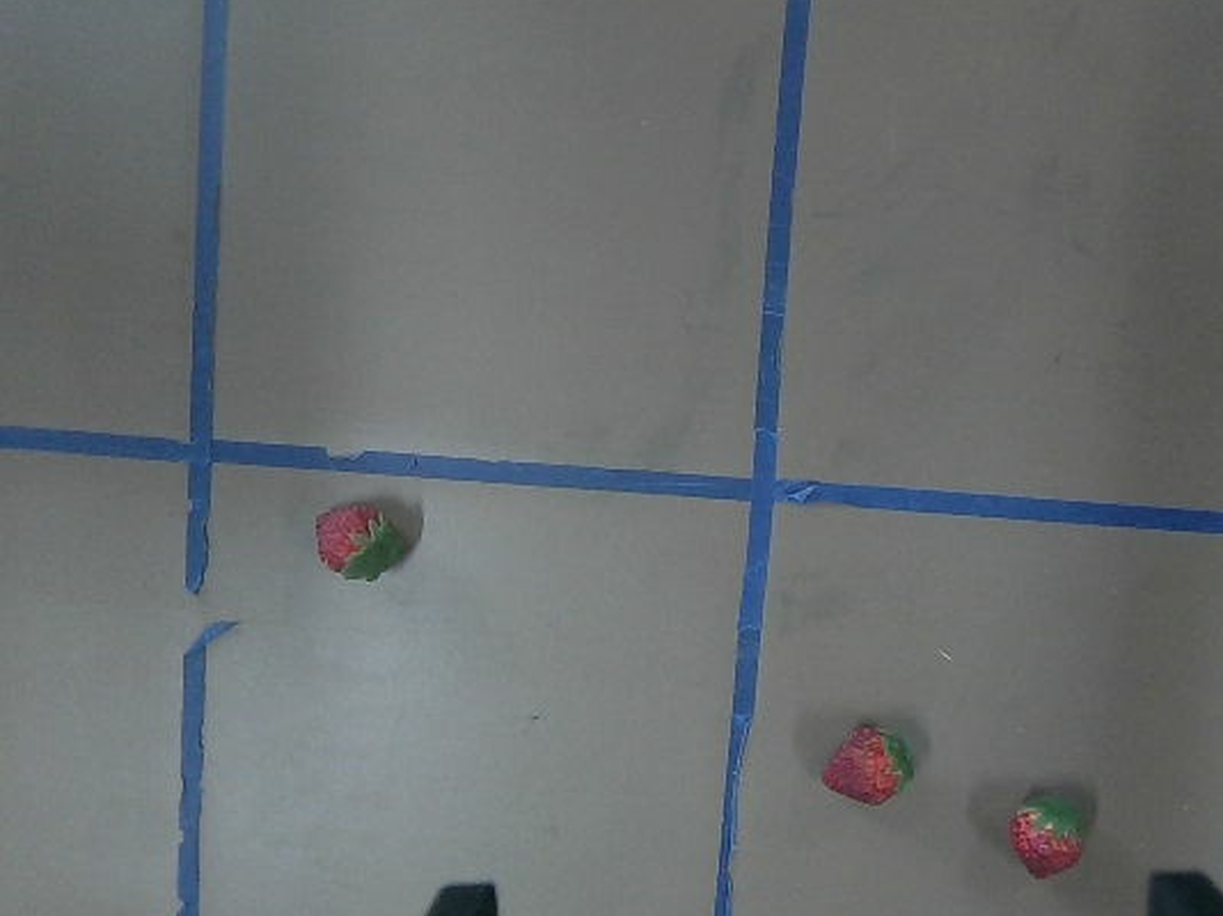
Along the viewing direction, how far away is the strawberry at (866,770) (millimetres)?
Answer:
450
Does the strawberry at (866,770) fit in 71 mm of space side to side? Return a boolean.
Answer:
True
